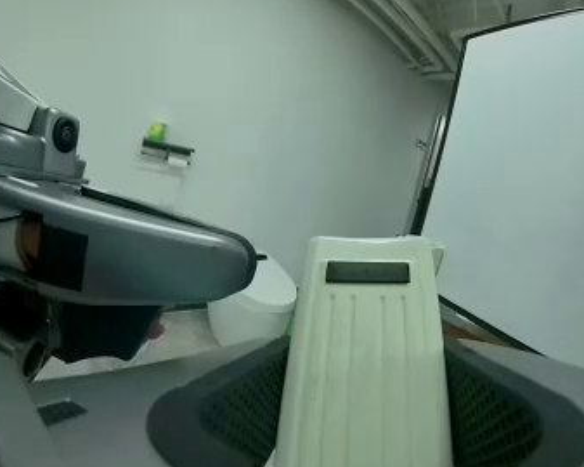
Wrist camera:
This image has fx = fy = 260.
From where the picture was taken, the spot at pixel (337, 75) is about 1.92 m away.
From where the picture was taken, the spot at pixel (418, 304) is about 0.08 m away.
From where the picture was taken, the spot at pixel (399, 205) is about 2.83 m away.
